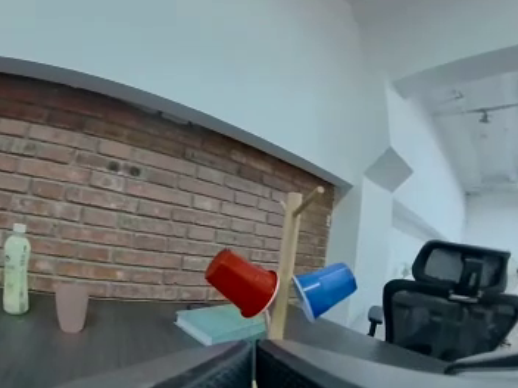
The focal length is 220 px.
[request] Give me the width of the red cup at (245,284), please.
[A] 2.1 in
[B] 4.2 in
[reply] A
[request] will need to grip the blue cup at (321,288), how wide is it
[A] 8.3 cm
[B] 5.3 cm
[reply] B
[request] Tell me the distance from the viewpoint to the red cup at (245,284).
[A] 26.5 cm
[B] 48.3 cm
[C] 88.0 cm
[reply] A
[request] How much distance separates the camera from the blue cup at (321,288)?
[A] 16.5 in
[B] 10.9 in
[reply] B
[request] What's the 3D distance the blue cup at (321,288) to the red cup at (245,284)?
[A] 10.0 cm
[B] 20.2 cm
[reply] A
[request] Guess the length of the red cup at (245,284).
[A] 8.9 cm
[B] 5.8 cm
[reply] A
